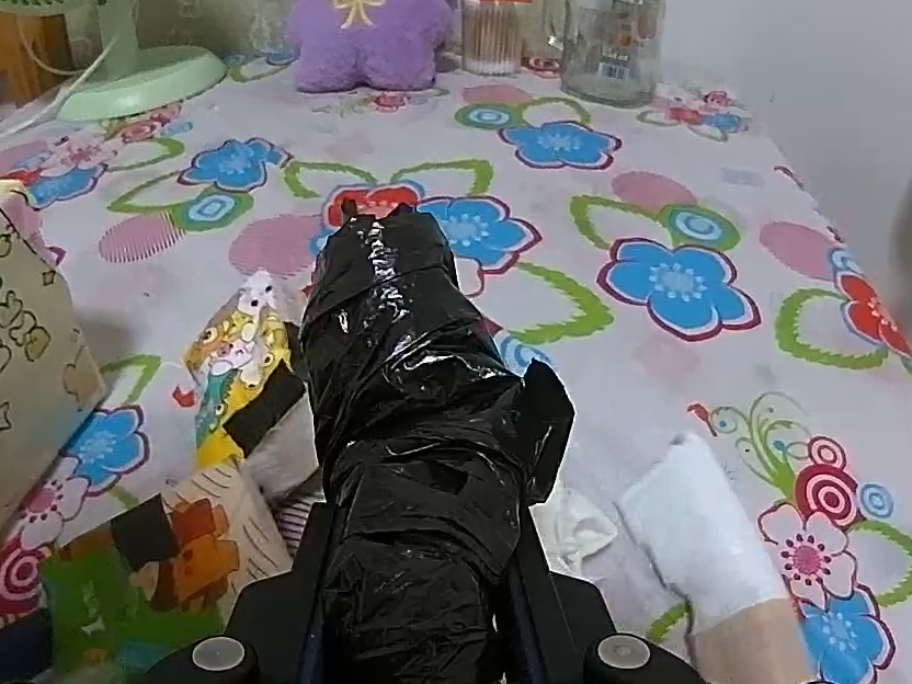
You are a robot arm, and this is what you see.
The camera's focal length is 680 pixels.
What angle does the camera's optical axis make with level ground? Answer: 39°
